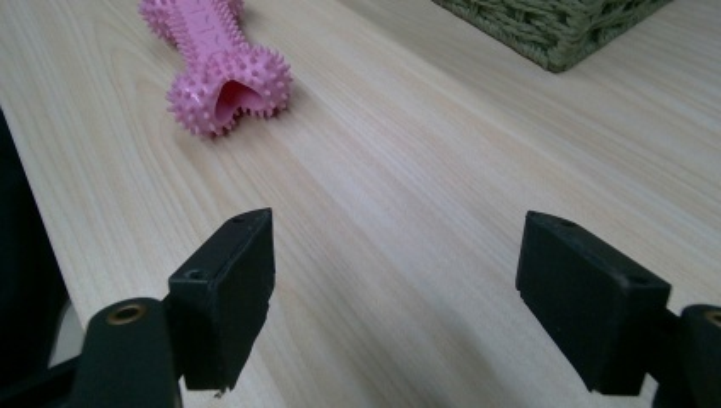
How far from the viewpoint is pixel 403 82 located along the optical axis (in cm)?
19.5

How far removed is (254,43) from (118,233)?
13.4 cm

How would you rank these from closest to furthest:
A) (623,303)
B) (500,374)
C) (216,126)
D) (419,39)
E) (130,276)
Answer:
(623,303)
(500,374)
(130,276)
(216,126)
(419,39)

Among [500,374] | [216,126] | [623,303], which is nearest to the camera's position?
[623,303]

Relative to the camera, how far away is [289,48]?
21.8 centimetres

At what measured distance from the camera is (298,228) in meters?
0.154

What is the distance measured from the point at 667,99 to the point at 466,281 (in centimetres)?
13.9

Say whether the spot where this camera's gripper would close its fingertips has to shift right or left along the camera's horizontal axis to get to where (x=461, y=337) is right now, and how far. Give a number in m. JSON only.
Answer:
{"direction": "right", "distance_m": 0.026}

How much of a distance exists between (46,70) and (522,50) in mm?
281

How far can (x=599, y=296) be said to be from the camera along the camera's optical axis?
69 mm

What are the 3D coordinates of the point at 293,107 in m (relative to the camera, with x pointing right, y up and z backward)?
(-0.034, 0.050, -0.192)

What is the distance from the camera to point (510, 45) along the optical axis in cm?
20.2

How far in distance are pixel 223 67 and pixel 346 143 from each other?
66 millimetres

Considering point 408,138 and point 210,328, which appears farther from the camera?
point 408,138

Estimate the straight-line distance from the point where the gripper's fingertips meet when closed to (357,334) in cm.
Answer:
4.5

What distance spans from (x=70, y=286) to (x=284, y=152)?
104 millimetres

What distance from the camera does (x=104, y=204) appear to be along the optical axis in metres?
0.169

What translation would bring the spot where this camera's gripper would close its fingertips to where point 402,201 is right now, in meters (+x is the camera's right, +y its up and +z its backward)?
(0.009, 0.008, -0.045)

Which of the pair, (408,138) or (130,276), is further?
(408,138)

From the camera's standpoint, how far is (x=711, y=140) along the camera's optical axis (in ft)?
0.531

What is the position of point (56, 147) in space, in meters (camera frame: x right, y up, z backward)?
(-0.158, 0.030, -0.191)

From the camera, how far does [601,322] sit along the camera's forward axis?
6.9cm

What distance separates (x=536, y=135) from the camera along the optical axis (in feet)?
0.559

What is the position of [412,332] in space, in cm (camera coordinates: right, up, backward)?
(1.8, -4.5, -13.0)

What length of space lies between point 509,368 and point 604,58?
0.169 m

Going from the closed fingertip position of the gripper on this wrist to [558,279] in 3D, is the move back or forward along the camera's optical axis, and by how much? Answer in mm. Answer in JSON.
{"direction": "back", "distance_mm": 31}

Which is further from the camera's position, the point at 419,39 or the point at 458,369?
the point at 419,39
